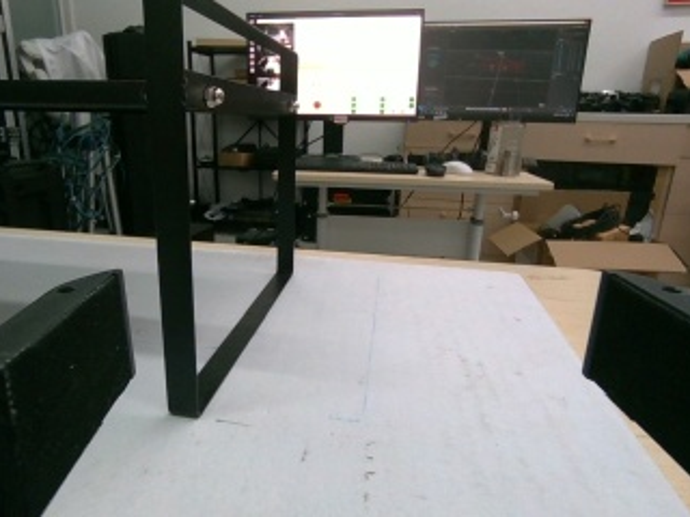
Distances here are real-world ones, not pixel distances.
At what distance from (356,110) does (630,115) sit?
4.688 ft

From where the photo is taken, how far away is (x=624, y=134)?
2.276 m

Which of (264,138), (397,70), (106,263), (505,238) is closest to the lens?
(106,263)

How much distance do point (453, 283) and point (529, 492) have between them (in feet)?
0.772

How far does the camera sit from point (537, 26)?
152.0cm

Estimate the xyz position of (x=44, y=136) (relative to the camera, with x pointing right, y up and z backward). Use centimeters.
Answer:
(-151.5, 61.5, -224.8)

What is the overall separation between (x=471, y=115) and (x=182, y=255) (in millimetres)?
1616

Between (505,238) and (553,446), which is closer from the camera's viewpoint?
(553,446)

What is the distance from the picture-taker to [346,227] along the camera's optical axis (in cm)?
183.1

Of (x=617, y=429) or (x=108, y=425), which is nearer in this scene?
(x=108, y=425)

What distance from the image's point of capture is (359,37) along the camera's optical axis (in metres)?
1.570

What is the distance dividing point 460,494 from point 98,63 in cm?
270.7

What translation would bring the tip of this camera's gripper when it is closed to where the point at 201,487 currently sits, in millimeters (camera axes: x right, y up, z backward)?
(-55, -80, -60)

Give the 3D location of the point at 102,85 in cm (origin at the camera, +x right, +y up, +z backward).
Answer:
(-9.5, 6.8, -17.7)

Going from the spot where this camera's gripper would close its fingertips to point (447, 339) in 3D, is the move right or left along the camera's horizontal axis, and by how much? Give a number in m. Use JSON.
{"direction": "right", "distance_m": 0.063}

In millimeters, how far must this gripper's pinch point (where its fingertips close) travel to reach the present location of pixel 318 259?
339

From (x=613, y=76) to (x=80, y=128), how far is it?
9.039 ft

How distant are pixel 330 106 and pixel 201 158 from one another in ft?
6.501

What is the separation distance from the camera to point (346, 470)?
18.7 centimetres

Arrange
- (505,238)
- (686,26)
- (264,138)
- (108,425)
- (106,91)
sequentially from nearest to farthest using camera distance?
(106,91) < (108,425) < (505,238) < (686,26) < (264,138)

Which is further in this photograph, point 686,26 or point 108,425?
point 686,26

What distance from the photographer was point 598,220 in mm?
2168

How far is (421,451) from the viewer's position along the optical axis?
201mm

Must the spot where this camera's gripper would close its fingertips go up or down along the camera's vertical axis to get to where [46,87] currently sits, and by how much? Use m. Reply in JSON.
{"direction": "up", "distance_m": 0.076}

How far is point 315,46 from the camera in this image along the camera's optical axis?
1595mm

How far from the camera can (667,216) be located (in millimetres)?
2239

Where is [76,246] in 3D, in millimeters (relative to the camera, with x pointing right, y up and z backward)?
(-273, 12, -458)
